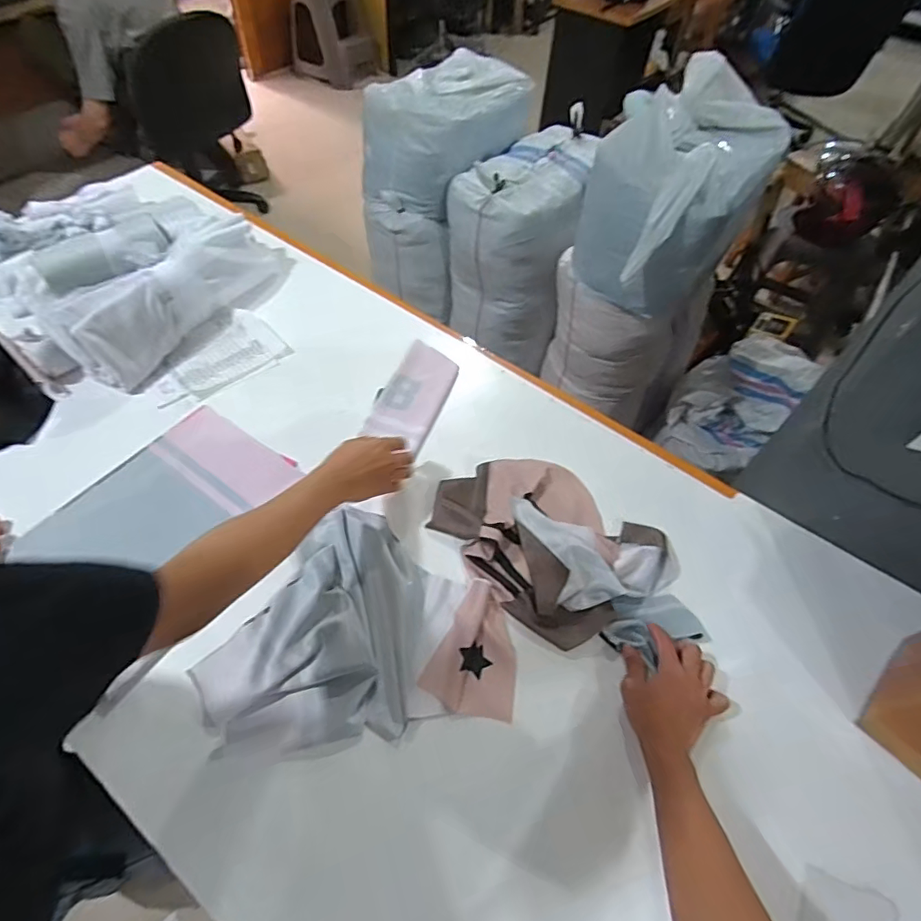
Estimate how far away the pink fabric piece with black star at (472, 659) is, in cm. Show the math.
Edges: (472, 579), (472, 717)
Physical span ≈ 17.1 cm
Apparent span = 717 − 579 = 138 px
Focal length ≈ 540 px
Distance from the camera = focal length × physical span / apparent span = 540 × 17.1 / 138 = 66.9 cm
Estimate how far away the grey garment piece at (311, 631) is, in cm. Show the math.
Edges: (188, 671), (422, 669)
Physical span ≈ 28.3 cm
Apparent span = √((422 − 188)² + (671 − 669)²) = 234 px
Distance from the camera = focal length × physical span / apparent span = 540 × 28.3 / 234 = 65.3 cm
